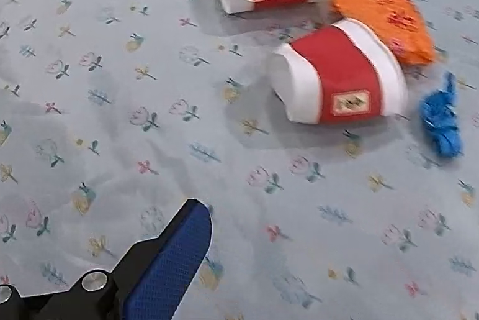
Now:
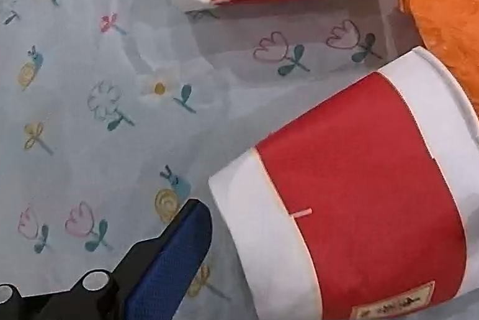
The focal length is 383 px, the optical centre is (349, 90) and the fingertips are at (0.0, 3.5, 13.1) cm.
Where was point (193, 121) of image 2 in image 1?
[241, 60]
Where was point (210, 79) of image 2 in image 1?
[247, 42]
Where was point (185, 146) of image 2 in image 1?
[239, 70]
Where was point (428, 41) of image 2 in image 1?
[346, 15]
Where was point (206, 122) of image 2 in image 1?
[248, 60]
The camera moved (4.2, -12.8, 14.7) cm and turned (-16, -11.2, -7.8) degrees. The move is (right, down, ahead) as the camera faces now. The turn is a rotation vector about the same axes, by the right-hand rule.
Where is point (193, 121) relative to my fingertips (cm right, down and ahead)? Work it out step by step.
In image 1: (241, 60)
Lens distortion: large, but it mostly cancels out here
Corrected for the turn = (241, 60) rotated by (16, 11.2, 7.8) degrees = (327, -60)
Shift in y = -60 - 121 = -181 px
Pixels from centre = -60 - 90 = -150 px
Depth = (focal length * move down - pixels from centre * move ahead) / shift = (383 * (-12.8) - (-150) * 14.7) / (-181) = (-4902.4 - (-2205)) / (-181) = -2697.4 / (-181) = 14.9 cm
Right of the camera: about -6.5 cm
Down from the camera: about 1.3 cm
Offset = (right, down, depth) - fingertips = (-6.5, 1.3, 14.9) - (0.0, 3.5, 13.1) = (-6.5, -2.2, 1.8) cm
Between the fingers? no
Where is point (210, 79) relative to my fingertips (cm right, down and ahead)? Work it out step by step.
In image 1: (247, 42)
Lens distortion: small
Corrected for the turn = (247, 42) rotated by (16, 11.2, 7.8) degrees = (335, -80)
Shift in y = -80 - 79 = -159 px
Pixels from centre = -80 - 90 = -170 px
Depth = (focal length * move down - pixels from centre * move ahead) / shift = (383 * (-12.8) - (-170) * 14.7) / (-159) = (-4902.4 - (-2499)) / (-159) = -2403.4 / (-159) = 15.1 cm
Right of the camera: about -5.8 cm
Down from the camera: about -0.5 cm
Offset = (right, down, depth) - fingertips = (-5.8, -0.5, 15.1) - (0.0, 3.5, 13.1) = (-5.8, -4.0, 2.0) cm
Between the fingers? no
